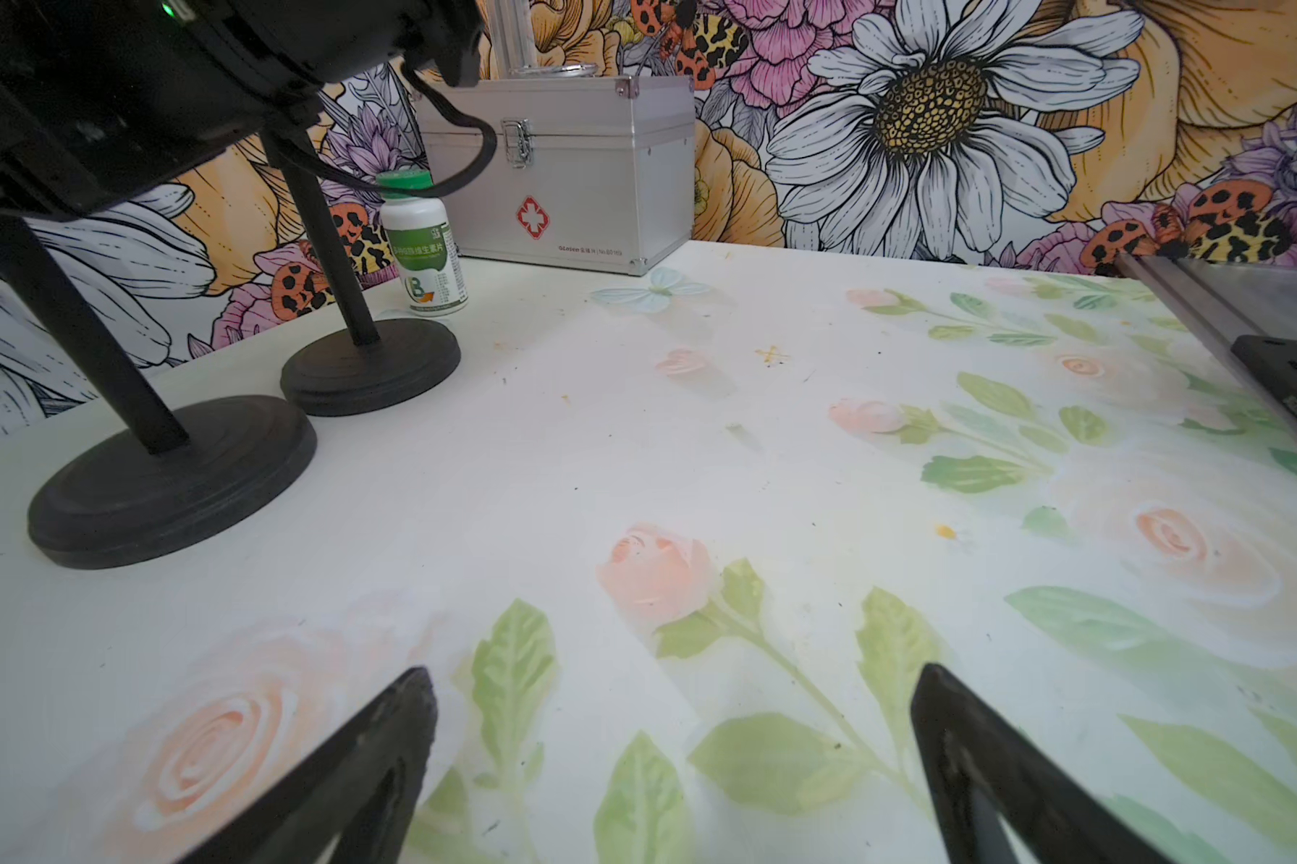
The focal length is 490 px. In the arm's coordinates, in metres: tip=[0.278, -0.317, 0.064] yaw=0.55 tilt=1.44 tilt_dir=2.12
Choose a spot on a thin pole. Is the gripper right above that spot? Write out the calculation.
Thin pole: pixel (127, 402)
Going straight down, the gripper lands at: (684, 839)
Error right in the image ≈ -0.280 m
Error up in the image ≈ 0.160 m
Image right, in the arm's axes = (cos(yaw), sin(yaw)) = (cos(0.55), sin(0.55)) = (0.853, 0.523)
Image up, in the arm's axes = (-sin(yaw), cos(yaw)) = (-0.523, 0.853)
Move = error right · image right + error up · image up = -0.280 · (0.853, 0.523) + 0.160 · (-0.523, 0.853) = (-0.323, -0.010) m
Target = tip + move = (0.278, -0.317) + (-0.323, -0.010) = (-0.045, -0.327) m
Distance to move = √((-0.323)² + (-0.010)²) = 0.323 m
Lined up (within 0.02 m)? 0.323 ≥ 0.02, so no
